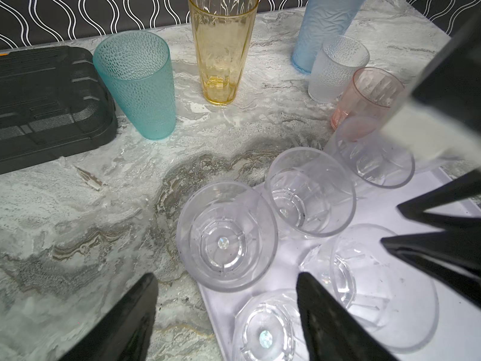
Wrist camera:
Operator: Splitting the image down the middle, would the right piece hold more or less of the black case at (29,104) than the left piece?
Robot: Less.
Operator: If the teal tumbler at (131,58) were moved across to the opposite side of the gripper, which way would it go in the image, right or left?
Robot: Right.
